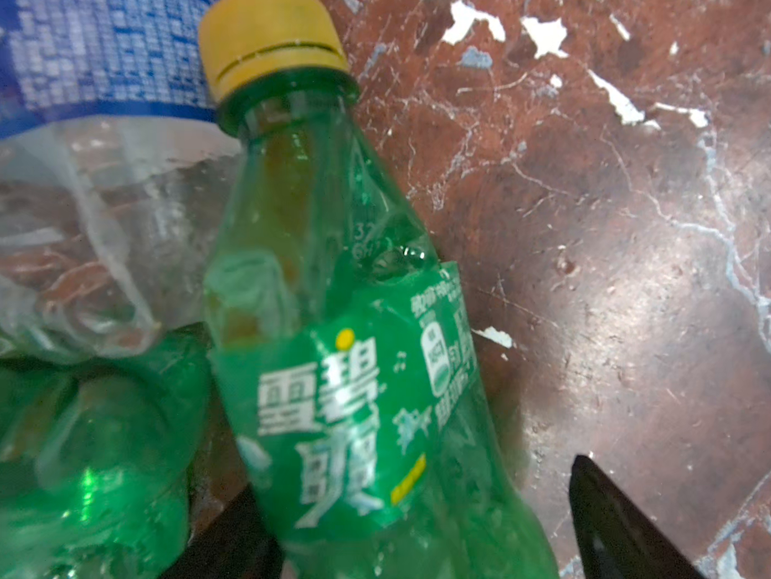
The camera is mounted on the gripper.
Input: For the green bottle seen at column 46, row 456 to be deleted by the crop, which half of the frame should be trimmed off, right or left?
Output: Left
Input: For someone behind the camera facing the same way, is the blue label seen at column 61, row 21 on their right-hand side?
Output: No
Input: Which way does the yellow cap seen at column 268, row 30 slide in the picture if it's pulled toward the green bottle seen at column 46, row 456, right or left?
Output: Left
Input: On a mirror-reversed display of this view, which side of the yellow cap seen at column 268, row 30 would the blue label seen at column 61, row 21 show up on, left or right?
Output: Right
